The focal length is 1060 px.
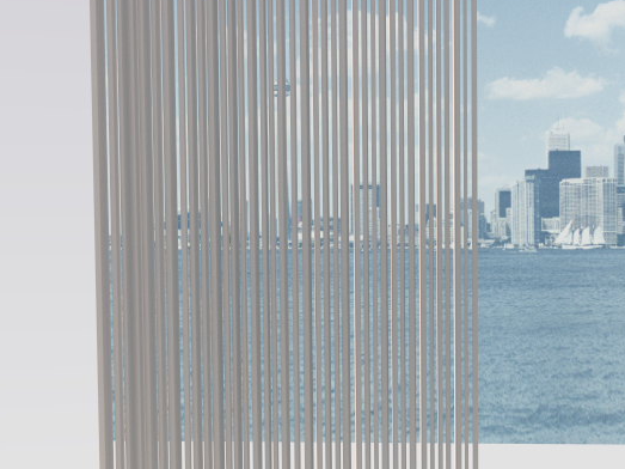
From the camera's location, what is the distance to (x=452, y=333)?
32.1m

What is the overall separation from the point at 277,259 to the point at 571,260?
899 centimetres

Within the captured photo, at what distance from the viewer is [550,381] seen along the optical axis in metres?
31.6

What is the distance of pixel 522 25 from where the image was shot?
31846 mm

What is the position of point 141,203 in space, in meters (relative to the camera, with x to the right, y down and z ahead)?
(-0.43, -0.08, 2.74)

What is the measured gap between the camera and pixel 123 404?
2757mm

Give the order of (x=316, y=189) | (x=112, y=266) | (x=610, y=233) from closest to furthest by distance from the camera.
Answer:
(x=112, y=266) < (x=316, y=189) < (x=610, y=233)

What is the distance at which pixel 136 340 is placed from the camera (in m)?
2.72

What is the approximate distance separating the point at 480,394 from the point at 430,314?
97.3ft

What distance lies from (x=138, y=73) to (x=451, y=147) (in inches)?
1173

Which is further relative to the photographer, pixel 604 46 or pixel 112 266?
pixel 604 46

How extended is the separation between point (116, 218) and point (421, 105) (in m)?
0.92

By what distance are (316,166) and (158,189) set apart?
44 cm

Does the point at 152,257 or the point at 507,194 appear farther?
the point at 507,194

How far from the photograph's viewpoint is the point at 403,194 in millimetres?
3003

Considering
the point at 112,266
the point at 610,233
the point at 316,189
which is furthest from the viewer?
the point at 610,233

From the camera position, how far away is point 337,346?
2922 mm

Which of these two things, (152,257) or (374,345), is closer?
(152,257)

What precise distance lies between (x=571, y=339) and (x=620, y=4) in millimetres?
10090

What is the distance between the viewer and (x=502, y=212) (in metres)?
31.9

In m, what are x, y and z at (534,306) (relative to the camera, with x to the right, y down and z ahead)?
(6.74, 2.19, 31.72)

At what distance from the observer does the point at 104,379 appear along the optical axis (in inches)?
106

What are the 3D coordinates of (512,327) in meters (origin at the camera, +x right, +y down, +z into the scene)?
(6.06, 2.81, 31.81)
